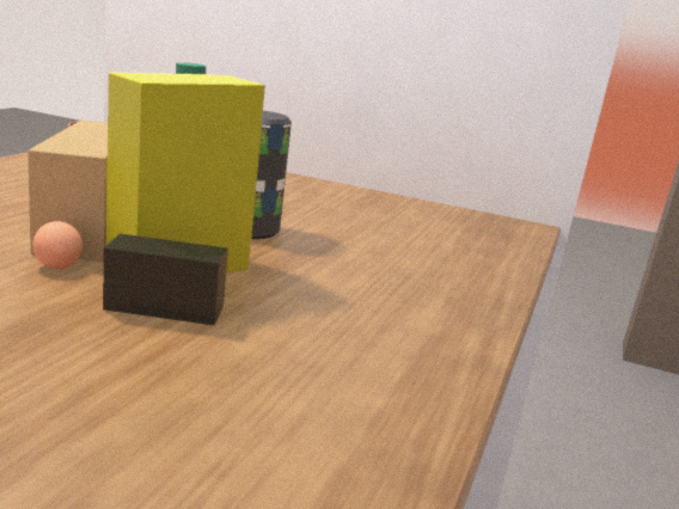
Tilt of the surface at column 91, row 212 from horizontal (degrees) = 90
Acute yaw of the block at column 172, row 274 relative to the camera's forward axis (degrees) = 90
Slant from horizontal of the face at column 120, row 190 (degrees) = 90
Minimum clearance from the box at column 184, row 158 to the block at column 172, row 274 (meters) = 0.01
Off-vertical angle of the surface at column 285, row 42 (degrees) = 0
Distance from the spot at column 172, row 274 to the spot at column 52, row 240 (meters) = 0.13
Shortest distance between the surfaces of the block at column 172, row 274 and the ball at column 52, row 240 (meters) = 0.05
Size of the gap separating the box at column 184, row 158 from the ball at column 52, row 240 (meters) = 0.02
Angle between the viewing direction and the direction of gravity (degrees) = 71
